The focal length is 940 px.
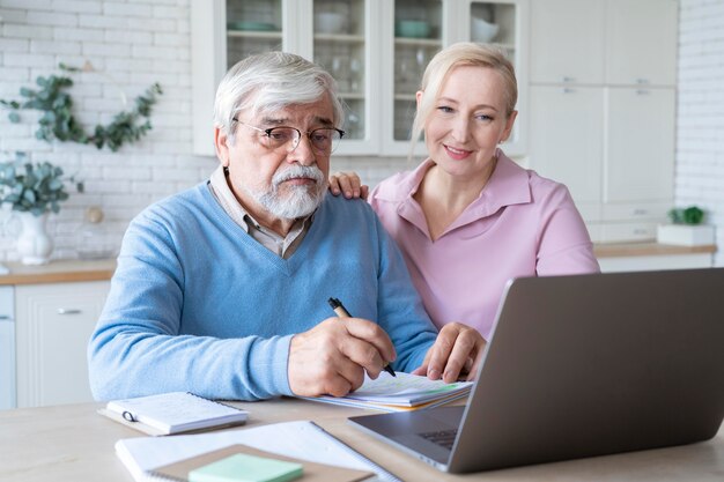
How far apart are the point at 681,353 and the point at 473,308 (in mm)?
1108

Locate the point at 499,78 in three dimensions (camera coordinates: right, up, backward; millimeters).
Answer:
(359, 427, -2459)

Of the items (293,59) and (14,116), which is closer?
(293,59)

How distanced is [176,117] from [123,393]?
3.10 m

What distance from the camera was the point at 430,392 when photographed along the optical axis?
1653mm

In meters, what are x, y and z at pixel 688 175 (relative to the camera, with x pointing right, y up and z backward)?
(1.94, 0.39, -5.56)

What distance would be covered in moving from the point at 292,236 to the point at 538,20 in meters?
3.33

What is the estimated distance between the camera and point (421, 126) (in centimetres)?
257

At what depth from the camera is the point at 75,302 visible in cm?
400

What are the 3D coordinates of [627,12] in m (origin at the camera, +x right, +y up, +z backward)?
(1.51, 1.30, -5.33)

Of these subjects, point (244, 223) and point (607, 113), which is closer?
point (244, 223)

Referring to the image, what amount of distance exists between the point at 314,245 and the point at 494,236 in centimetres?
54

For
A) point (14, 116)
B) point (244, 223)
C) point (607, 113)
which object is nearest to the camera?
point (244, 223)

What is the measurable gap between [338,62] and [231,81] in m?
2.61

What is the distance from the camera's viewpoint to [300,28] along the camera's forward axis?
4539 mm

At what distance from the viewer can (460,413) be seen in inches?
60.9

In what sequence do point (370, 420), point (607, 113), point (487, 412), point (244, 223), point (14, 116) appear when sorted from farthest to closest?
point (607, 113) → point (14, 116) → point (244, 223) → point (370, 420) → point (487, 412)

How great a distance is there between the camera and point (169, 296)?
1932mm

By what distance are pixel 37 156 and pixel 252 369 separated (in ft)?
10.3

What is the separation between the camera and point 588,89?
5.26 meters

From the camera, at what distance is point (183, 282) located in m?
2.01

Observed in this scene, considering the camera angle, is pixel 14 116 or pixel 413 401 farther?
pixel 14 116

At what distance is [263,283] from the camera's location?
2062 millimetres
